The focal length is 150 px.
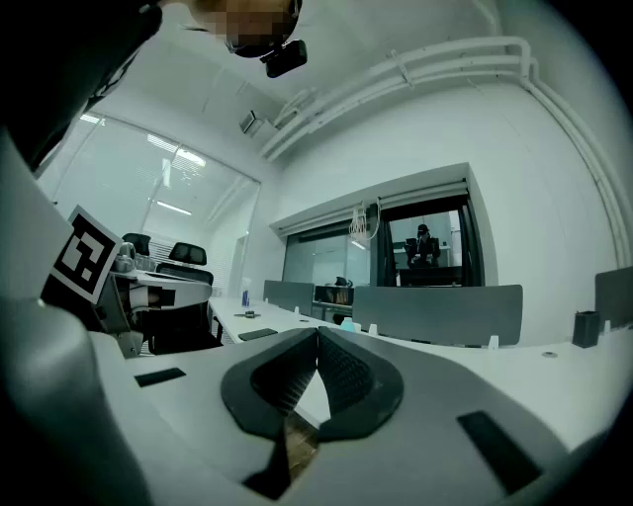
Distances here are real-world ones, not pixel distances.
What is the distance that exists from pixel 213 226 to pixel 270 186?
0.985 metres

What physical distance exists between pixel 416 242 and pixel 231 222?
2035mm

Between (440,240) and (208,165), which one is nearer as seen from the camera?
(440,240)

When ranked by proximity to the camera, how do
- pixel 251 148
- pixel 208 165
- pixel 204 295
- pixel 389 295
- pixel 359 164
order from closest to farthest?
pixel 204 295, pixel 389 295, pixel 359 164, pixel 208 165, pixel 251 148

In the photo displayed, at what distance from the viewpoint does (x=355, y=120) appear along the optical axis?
53.53 inches

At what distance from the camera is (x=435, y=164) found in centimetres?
74.5

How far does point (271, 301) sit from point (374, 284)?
1.003m

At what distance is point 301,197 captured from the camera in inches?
64.65

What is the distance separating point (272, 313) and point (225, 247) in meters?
1.093

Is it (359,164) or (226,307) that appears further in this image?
(359,164)

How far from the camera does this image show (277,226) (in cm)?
200.8

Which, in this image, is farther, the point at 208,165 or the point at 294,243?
the point at 294,243

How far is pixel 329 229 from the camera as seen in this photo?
1.914 m

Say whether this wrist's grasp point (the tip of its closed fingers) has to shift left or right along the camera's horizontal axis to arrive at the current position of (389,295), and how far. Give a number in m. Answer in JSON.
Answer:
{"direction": "right", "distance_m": 0.355}

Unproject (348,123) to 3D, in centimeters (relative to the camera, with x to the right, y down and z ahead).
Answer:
(36.9, -157.8, 142.4)

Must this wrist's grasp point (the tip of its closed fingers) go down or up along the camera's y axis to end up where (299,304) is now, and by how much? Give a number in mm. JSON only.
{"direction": "down", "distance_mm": 341}

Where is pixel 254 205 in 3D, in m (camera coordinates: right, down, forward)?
(-0.838, -0.665, 1.849)

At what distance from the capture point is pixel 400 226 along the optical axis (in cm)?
133.0

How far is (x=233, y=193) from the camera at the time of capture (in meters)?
1.685

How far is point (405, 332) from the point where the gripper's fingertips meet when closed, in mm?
699

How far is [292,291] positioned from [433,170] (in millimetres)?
1380

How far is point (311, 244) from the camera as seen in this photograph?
2.244 m

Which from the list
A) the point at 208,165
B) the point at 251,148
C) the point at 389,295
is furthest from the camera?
the point at 251,148

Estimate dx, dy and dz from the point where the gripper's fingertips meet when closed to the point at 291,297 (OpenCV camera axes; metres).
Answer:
(-0.215, 0.310, 1.116)

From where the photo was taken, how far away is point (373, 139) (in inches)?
44.55

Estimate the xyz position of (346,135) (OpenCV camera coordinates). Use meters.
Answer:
(0.321, -1.322, 1.385)

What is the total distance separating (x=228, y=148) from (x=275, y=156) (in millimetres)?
657
